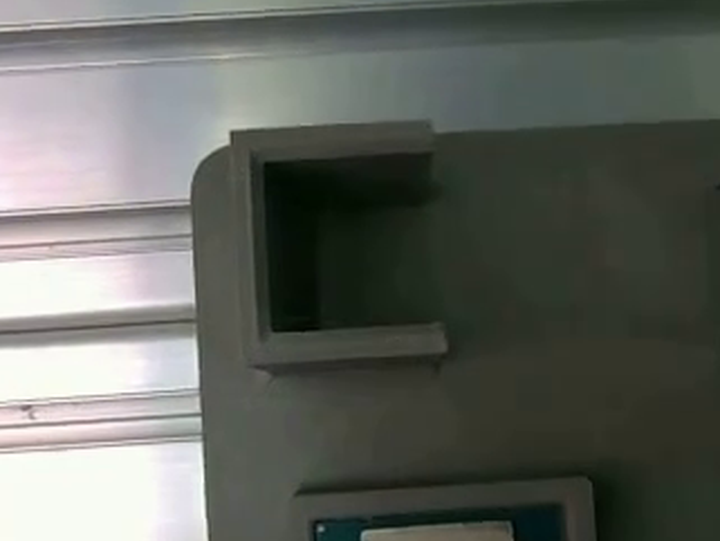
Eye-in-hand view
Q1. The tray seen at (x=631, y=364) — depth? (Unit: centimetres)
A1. About 17.8 cm

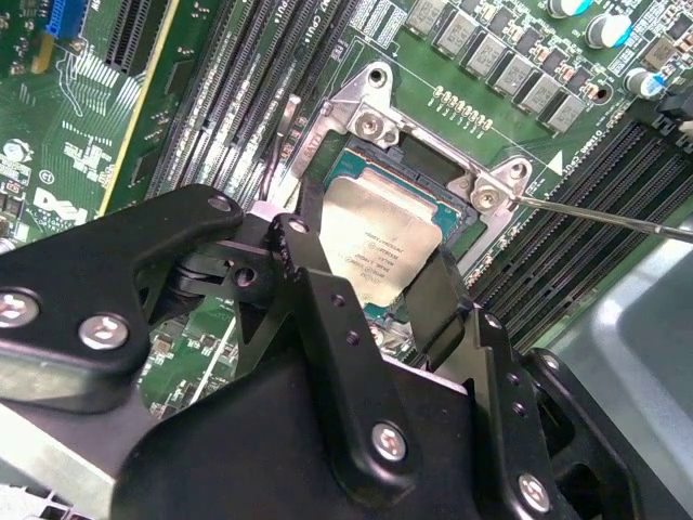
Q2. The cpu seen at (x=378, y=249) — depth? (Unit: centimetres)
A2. About 14.7 cm

